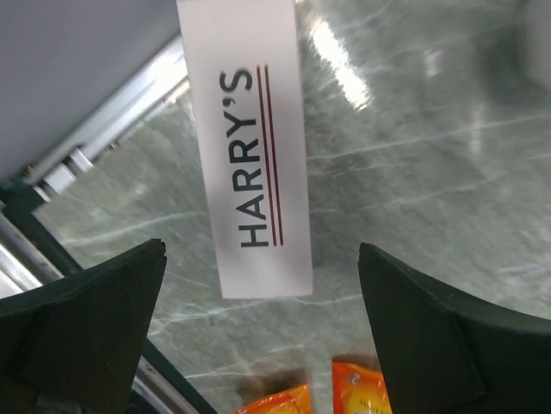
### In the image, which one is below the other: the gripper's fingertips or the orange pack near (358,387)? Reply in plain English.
The orange pack near (358,387) appears below the gripper's fingertips in the image.

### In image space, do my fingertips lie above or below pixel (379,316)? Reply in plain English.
The fingertips appear above pixel (379,316) in the image.

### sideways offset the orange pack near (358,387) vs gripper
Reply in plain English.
Centering the tool tip on the orange pack near (358,387) calls for a sideways translation of 2.7 inches to the right.

